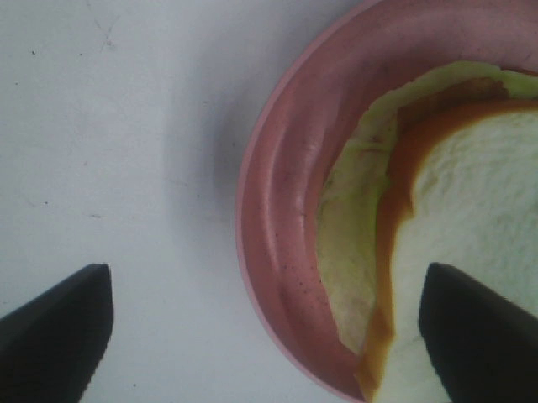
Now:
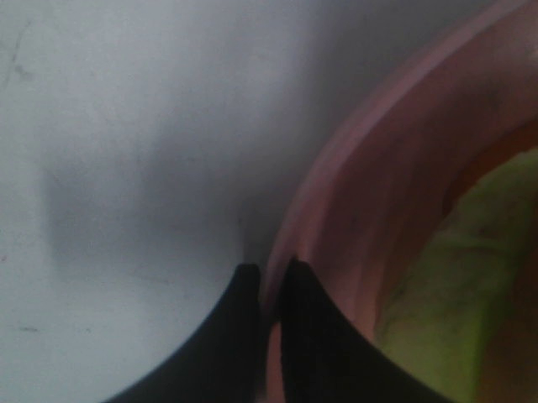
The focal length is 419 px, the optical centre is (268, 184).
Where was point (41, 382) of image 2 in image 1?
[99, 256]
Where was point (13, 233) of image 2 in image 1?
[93, 147]
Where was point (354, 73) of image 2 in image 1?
[299, 53]
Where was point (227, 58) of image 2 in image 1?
[226, 43]
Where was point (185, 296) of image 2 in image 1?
[196, 196]
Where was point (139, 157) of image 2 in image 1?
[172, 101]
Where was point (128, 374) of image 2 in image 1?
[157, 252]
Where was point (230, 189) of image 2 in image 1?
[226, 123]
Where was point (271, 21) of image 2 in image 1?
[250, 22]
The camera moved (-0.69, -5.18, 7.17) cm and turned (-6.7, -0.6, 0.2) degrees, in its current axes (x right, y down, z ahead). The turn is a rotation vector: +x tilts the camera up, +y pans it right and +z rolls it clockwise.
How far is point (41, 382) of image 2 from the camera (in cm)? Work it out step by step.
In image 1: (99, 256)
Lens distortion: small
With the camera's turn undone = (99, 256) rotated by (6.7, 0.6, -0.2) degrees = (106, 207)
Disparity in y = 207 - 382 = -175 px
Pixels from centre = 207 - 184 = 23 px
Depth = (focal length * move down - pixels from centre * move ahead) / disparity = (419 * (-5.18) - 23 * 7.17) / (-175) = (-2170.42 - 164.91) / (-175) = -2335.33 / (-175) = 13.3 cm
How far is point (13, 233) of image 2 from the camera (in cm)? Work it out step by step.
In image 1: (93, 147)
Lens distortion: small
With the camera's turn undone = (93, 147) rotated by (6.7, 0.6, -0.2) degrees = (95, 98)
Disparity in y = 98 - 233 = -135 px
Pixels from centre = 98 - 184 = -86 px
Depth = (focal length * move down - pixels from centre * move ahead) / disparity = (419 * (-5.18) - (-86) * 7.17) / (-135) = (-2170.42 - (-616.62)) / (-135) = -1553.8 / (-135) = 11.5 cm
